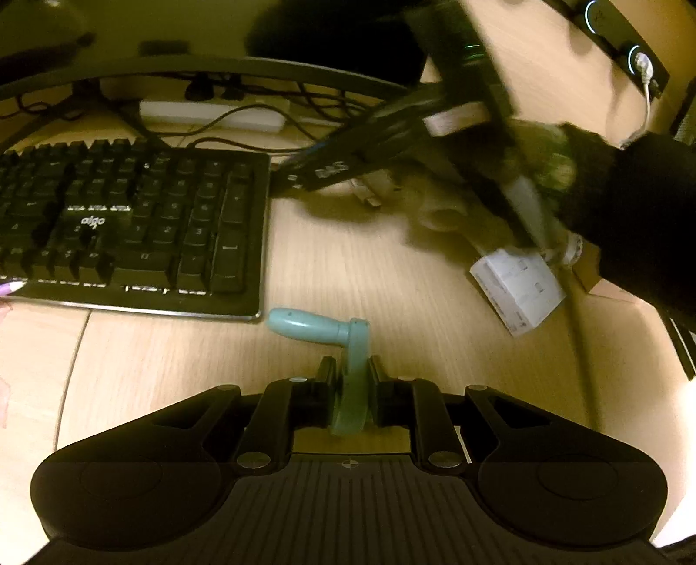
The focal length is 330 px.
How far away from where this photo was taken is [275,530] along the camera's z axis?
4.2 cm

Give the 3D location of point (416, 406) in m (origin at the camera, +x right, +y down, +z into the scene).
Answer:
(0.020, 0.032, 0.084)

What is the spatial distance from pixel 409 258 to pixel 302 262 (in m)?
0.09

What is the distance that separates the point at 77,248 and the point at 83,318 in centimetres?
4.2

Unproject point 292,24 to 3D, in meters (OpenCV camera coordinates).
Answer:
(-0.045, -0.221, 0.202)

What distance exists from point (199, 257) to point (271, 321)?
0.05 metres

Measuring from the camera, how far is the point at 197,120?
31.9cm

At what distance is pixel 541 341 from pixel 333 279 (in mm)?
191

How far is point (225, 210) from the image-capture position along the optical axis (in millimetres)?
191

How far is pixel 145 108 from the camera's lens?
0.977ft

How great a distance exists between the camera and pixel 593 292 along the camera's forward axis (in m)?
0.33

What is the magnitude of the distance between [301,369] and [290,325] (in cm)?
2.5

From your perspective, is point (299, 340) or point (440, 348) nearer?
point (299, 340)

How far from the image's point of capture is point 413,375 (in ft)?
0.63

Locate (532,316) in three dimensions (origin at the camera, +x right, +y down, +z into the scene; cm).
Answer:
(14.5, 2.1, 22.3)

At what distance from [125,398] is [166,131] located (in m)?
0.30

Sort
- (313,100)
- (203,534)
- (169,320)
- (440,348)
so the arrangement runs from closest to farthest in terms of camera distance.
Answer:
(203,534) < (169,320) < (440,348) < (313,100)

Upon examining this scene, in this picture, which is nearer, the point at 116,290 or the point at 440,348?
the point at 116,290

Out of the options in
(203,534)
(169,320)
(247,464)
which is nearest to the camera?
(203,534)

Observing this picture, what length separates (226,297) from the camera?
0.17m

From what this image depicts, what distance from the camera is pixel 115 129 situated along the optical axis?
0.890 ft

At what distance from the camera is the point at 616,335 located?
0.986ft

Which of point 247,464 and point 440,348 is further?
point 440,348
